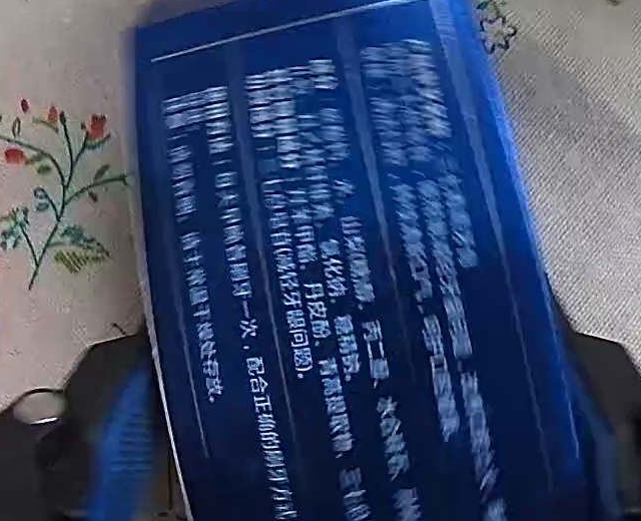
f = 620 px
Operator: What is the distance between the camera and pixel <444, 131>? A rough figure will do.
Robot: 3in.
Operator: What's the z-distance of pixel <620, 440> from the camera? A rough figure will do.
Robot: 3in.
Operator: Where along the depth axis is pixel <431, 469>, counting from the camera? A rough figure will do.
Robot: 3in.
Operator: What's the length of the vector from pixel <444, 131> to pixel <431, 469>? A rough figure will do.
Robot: 2in.
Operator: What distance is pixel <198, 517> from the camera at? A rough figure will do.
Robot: 3in.
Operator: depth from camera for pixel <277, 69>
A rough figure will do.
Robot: 4in.
